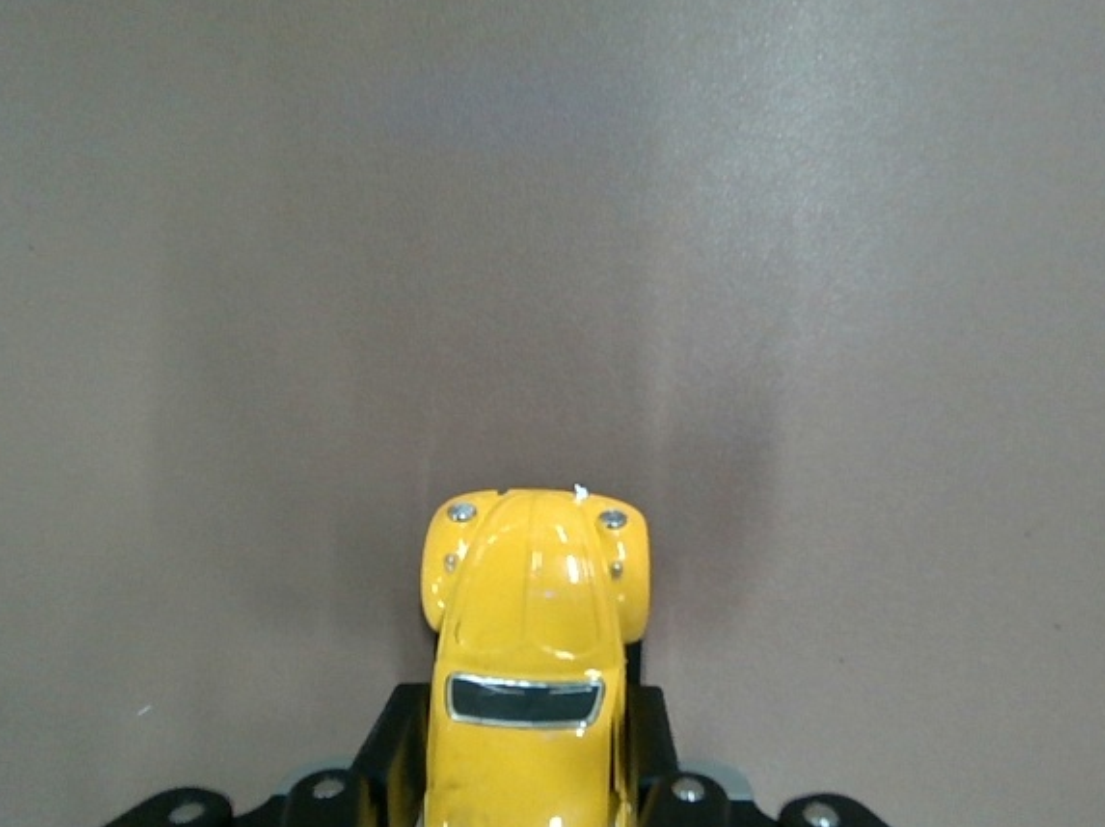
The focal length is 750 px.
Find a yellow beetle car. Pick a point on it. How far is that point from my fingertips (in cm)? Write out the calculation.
Where the fingertips would meet: at (532, 727), depth ≈ 16.4 cm
Yellow beetle car: at (535, 573), depth ≈ 14.0 cm
Ahead = object depth - fingertip depth = 14.0 - 16.4 = -2.4 cm
Right of the fingertips ≈ 0.2 cm
Down from the fingertips ≈ -3.8 cm
Total distance = √(ahead² + right² + down²) = √((-2.4)² + 0.2² + (-3.8)²) = 4.5 cm
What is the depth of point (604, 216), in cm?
16.7
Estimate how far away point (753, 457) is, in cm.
16.8
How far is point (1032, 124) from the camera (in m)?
0.163
